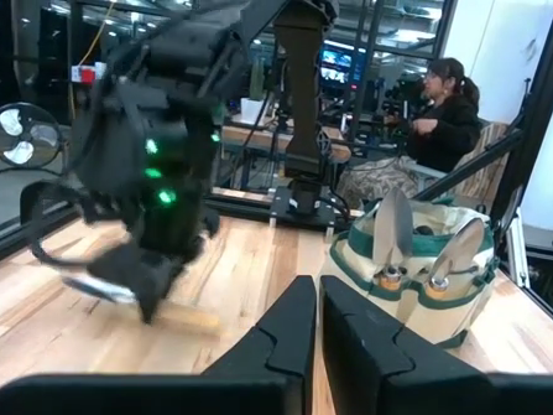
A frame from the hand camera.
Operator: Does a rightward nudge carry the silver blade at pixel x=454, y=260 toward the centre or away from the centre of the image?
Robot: away from the centre
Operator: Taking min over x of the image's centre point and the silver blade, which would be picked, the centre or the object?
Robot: the centre
